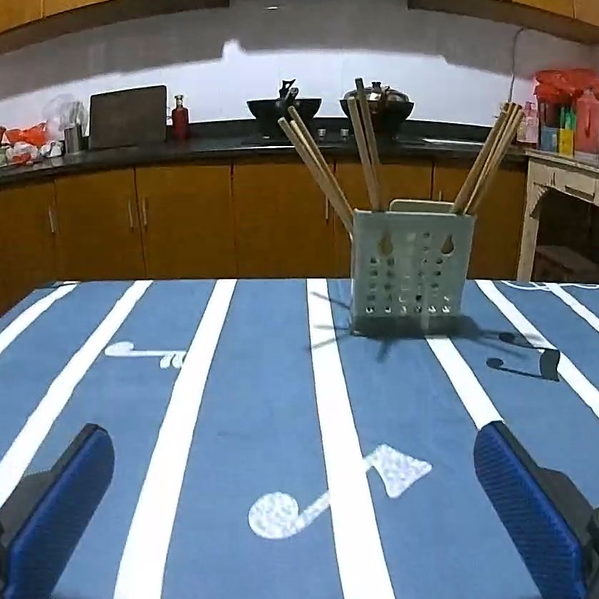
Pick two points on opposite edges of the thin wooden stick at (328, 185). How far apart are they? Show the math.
Physical size: about 12.7 cm
Edges: (286, 120), (352, 222)
Size in pixels = sqrt((352 - 286)^2 + (222 - 120)^2) = 121 px
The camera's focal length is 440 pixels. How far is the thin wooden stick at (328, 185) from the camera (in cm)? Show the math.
Depth = focal length * physical size / size in pixels = 440 * 12.7 / 121 = 46.2 cm
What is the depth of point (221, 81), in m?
1.89
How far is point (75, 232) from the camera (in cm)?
161.9
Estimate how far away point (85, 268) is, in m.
1.69
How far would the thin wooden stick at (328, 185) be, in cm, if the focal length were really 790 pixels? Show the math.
Depth = focal length * physical size / size in pixels = 790 * 12.7 / 121 = 82.9 cm
